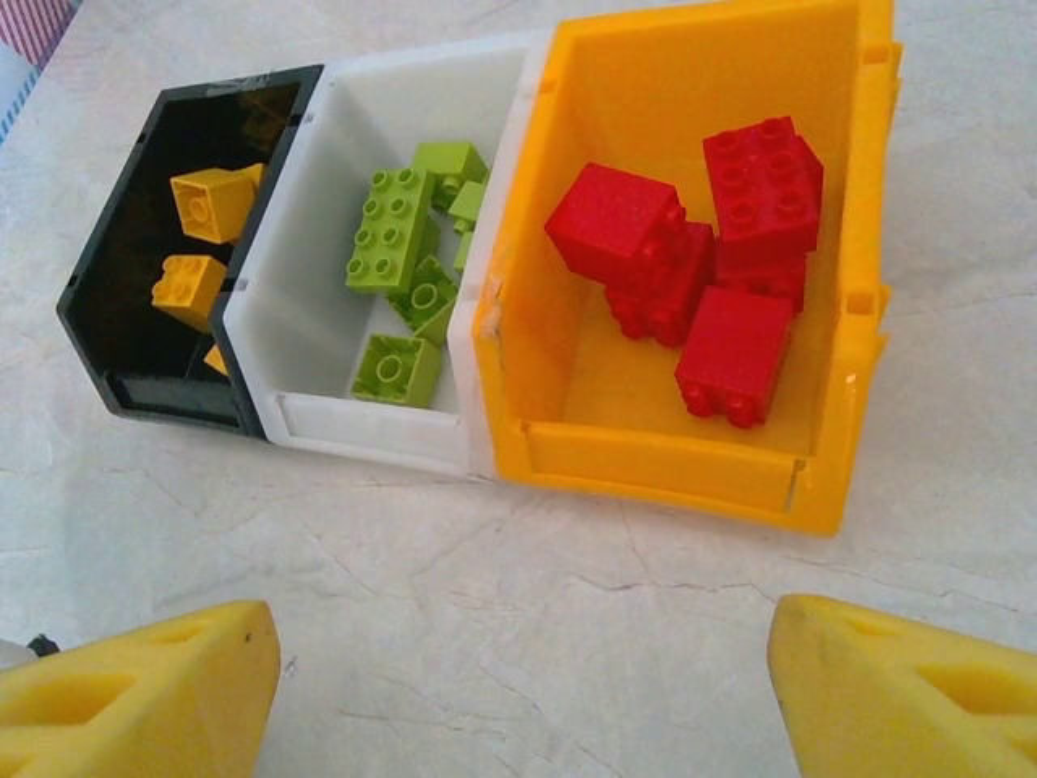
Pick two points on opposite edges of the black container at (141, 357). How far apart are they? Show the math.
Physical size ≈ 18.0 cm
Opposite edges: (154, 418), (205, 85)
Apparent size = √((205 − 154)² + (418 − 85)²) = 337 px
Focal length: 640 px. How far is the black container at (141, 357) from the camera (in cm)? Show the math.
Distance from the camera = focal length × physical size / apparent size = 640 × 18.0 / 337 = 34.2 cm
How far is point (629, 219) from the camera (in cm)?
22.4
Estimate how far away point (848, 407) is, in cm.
17.8
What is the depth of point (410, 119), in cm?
31.3
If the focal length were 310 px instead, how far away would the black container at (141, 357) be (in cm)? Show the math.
Distance from the camera = focal length × physical size / apparent size = 310 × 18.0 / 337 = 16.6 cm
